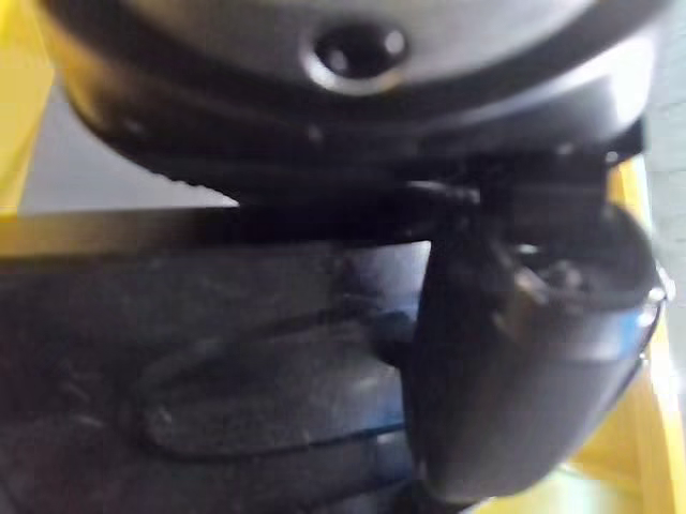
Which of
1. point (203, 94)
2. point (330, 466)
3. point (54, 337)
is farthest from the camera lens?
point (330, 466)

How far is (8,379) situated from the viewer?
6.5cm

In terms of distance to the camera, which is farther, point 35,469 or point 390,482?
point 390,482

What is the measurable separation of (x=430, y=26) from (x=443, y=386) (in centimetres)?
5.8

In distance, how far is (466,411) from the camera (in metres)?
0.06

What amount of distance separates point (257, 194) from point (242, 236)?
0.035 ft

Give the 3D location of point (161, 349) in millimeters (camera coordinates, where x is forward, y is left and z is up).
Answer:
(71, 43, -16)

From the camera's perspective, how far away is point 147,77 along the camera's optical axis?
1.72 inches

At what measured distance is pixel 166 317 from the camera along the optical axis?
0.227 ft

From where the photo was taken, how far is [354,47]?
0.04 meters

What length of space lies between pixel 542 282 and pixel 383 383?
0.05 m

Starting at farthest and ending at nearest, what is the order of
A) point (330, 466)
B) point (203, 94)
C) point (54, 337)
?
point (330, 466), point (54, 337), point (203, 94)

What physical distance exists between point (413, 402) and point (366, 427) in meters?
0.02

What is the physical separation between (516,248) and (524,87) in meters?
0.02

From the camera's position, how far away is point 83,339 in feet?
0.22

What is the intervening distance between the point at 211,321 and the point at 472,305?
2.18 inches

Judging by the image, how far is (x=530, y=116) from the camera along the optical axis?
45mm

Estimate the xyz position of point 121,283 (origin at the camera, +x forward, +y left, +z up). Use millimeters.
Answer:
(65, 47, -1)

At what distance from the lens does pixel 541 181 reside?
0.160 feet

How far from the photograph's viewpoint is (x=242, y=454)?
83mm

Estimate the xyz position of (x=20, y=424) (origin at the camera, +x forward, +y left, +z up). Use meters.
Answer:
(0.068, 0.073, -0.032)

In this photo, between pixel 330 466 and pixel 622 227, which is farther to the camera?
pixel 330 466
